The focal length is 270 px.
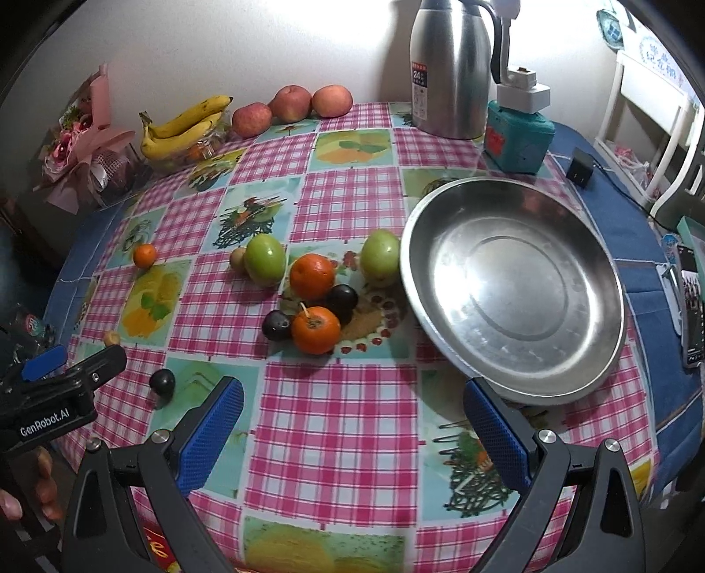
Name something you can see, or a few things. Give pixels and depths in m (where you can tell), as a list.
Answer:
- steel jug (454, 66)
- phone (692, 304)
- teal box (520, 135): 0.242 m
- green fruit (380, 257): 0.214 m
- dark plum (162, 382): 0.191 m
- steel plate (513, 384): 0.169 m

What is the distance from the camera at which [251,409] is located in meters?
0.195

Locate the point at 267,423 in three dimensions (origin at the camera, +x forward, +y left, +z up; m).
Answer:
(0.189, 0.065, -0.094)

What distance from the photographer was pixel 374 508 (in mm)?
155

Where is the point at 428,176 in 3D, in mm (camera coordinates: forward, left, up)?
(299, -96, 158)

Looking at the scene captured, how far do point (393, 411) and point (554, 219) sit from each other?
0.268m

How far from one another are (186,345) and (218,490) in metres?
0.137

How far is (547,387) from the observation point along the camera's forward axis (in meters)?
0.162

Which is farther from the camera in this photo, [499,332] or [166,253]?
[166,253]

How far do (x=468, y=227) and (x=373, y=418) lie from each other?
20.4 centimetres

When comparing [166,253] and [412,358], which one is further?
[166,253]

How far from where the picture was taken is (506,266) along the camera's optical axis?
23.4 cm

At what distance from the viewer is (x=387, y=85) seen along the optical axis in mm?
399

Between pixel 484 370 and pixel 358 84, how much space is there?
53.1 centimetres

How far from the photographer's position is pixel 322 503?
0.159 metres

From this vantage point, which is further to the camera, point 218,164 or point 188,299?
point 218,164

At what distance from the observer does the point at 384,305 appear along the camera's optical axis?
8.84 inches

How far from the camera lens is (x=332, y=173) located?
1.033ft
